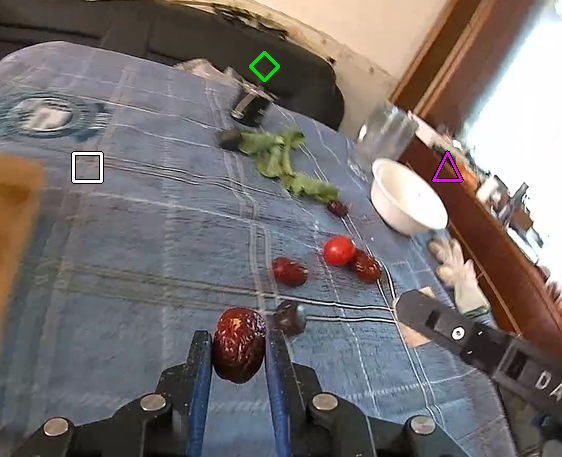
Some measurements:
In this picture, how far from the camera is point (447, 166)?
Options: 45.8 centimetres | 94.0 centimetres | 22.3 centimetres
94.0 centimetres
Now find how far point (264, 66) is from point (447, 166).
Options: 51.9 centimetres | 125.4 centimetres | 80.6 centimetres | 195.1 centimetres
80.6 centimetres
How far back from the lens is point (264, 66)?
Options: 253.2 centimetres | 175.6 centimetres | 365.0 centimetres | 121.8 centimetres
121.8 centimetres
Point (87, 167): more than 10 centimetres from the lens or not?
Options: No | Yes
Yes
